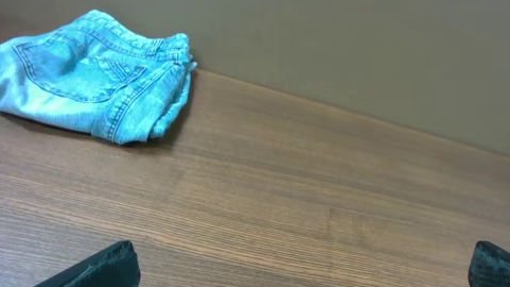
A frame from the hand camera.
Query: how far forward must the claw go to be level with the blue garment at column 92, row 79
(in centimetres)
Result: Close to 33.6 centimeters.
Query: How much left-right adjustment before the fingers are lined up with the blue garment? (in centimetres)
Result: About 26.3 centimeters to the left, I think.
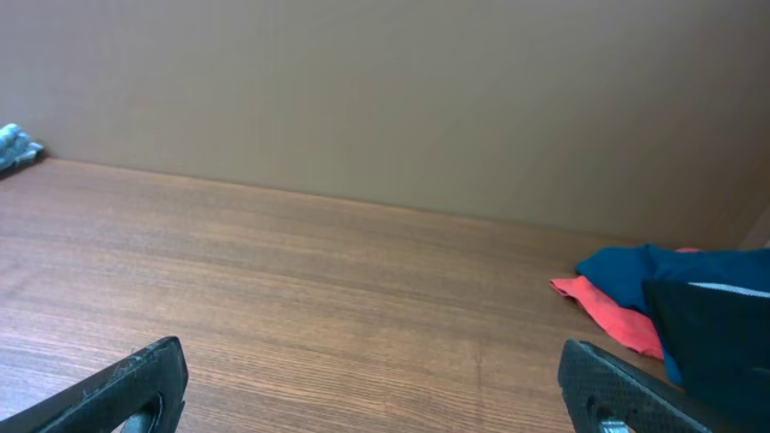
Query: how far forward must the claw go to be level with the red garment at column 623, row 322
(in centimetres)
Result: Close to 24.8 centimeters.
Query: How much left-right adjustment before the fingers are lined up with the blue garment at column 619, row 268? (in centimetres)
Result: About 27.0 centimeters to the right, I think.
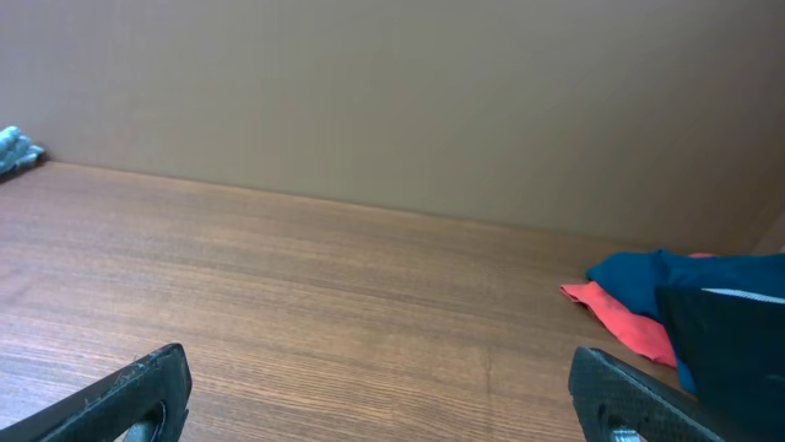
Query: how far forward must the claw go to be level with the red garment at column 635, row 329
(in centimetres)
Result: Close to 24.8 centimeters.
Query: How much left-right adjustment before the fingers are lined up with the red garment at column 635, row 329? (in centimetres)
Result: About 24.9 centimeters to the right, I think.
